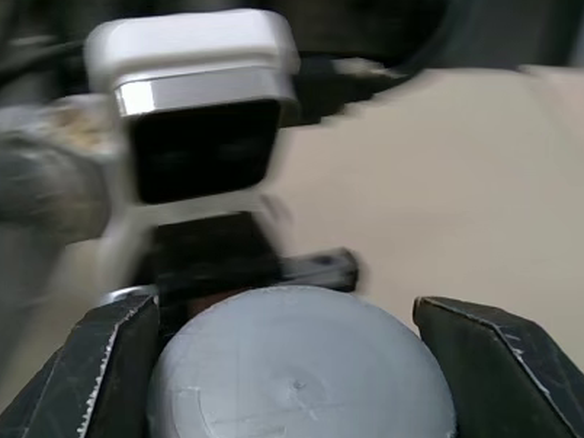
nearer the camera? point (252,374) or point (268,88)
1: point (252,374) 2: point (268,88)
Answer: 1
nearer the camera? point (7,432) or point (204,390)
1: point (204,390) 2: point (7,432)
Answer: 2
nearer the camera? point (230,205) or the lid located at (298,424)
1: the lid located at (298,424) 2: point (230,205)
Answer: 1
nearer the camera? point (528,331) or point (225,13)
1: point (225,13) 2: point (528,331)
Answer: 2
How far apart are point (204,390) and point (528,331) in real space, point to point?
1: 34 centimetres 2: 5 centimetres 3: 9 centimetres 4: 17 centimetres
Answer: 2
